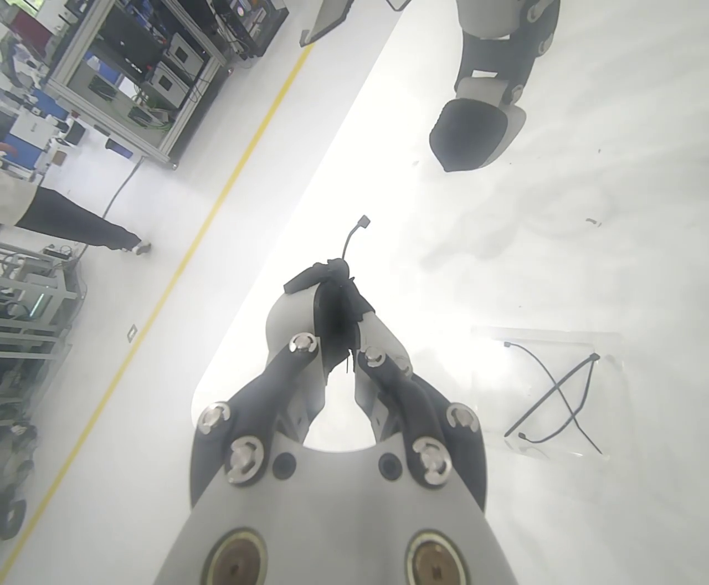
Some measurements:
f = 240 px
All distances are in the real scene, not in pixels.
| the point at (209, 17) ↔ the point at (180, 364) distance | 10.1 feet |
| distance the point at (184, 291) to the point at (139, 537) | 4.8 feet |
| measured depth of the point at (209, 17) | 7.5 feet |
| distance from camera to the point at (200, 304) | 5.7 feet |
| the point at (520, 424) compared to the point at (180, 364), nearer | the point at (520, 424) |
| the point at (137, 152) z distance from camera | 8.3 feet |
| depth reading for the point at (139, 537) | 4.5 feet |
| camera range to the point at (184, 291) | 6.2 feet |
